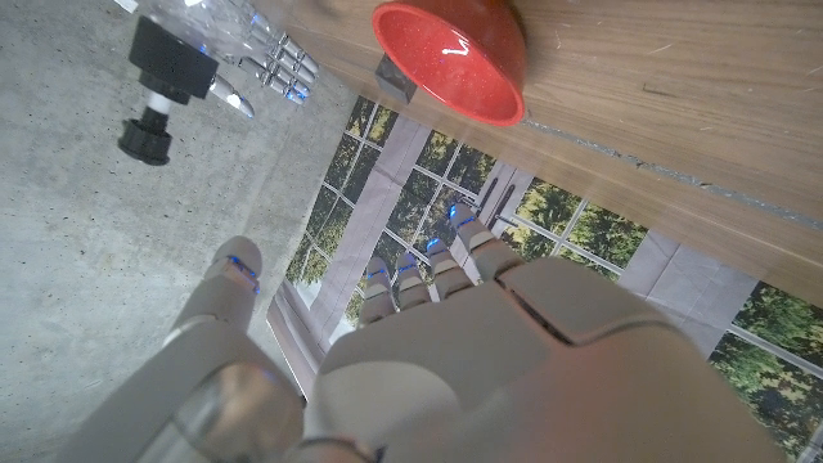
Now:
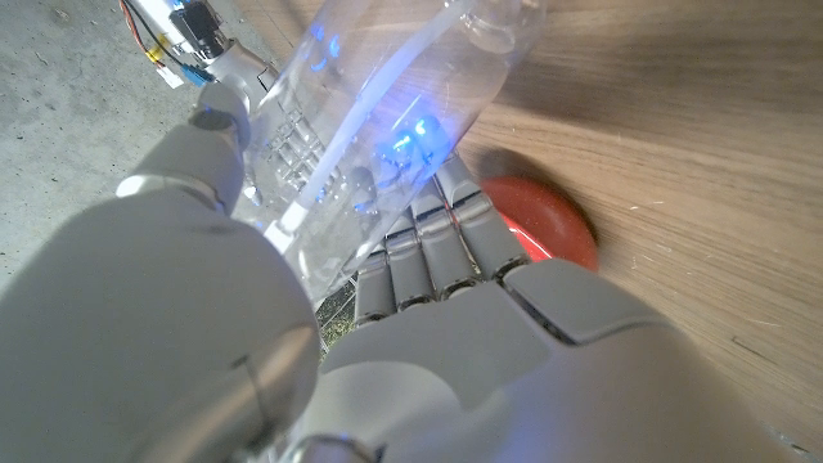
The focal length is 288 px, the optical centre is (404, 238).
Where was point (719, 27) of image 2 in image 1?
out of view
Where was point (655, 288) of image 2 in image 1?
[579, 63]
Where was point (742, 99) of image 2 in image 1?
out of view
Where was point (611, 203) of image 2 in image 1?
out of view
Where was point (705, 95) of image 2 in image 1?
out of view
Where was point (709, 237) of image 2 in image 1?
out of view
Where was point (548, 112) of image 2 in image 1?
out of view
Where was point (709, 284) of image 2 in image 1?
[614, 28]
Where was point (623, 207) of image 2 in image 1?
out of view
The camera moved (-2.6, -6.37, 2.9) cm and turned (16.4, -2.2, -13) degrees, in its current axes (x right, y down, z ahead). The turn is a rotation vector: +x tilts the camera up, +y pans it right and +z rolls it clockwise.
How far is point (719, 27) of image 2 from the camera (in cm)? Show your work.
Match in image 1: out of view, so can't triangulate
Estimated depth ~ 9.6 cm
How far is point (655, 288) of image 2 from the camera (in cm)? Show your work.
Match in image 1: (579, 63)
Lens distortion: small, but non-square pixels can throw off triangulation
Estimated depth ~ 23.4 cm
